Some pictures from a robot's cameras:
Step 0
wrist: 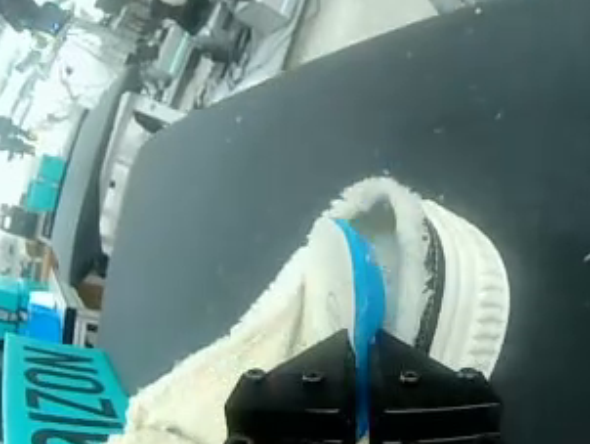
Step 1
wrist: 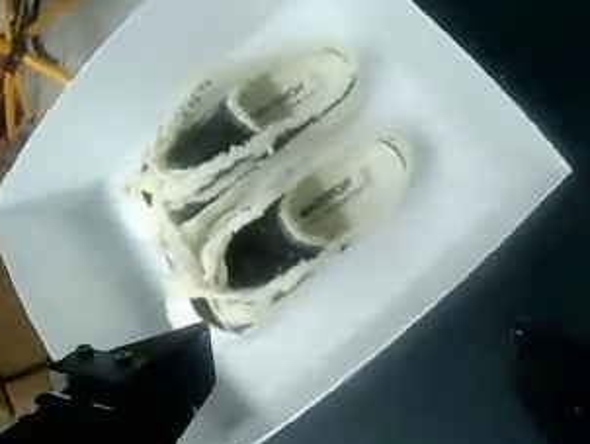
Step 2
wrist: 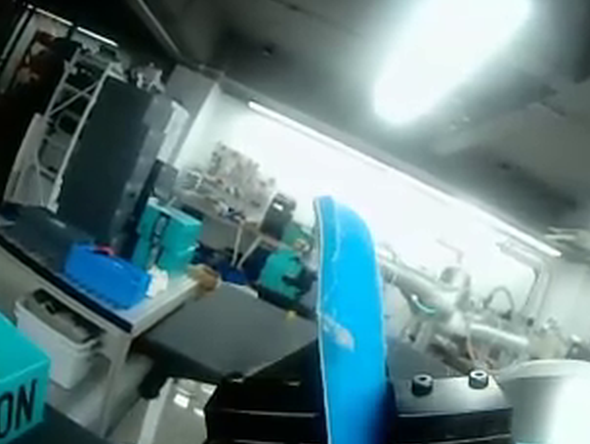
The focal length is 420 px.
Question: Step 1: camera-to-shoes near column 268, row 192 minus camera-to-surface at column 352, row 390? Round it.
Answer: -0.05m

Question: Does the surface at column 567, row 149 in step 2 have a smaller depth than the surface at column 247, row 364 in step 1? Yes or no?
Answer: no

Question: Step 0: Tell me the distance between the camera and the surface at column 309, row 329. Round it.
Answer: 0.13m

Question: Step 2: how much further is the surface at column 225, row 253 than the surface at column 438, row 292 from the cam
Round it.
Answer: 3.26m

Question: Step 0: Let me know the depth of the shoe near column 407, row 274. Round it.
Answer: 0.12m

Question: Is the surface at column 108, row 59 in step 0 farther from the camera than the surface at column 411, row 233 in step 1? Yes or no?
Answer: yes

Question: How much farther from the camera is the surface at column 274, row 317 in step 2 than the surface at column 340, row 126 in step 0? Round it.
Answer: 1.95m

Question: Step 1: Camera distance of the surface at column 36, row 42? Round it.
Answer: 1.45m

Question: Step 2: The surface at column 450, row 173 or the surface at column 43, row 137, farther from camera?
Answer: the surface at column 450, row 173

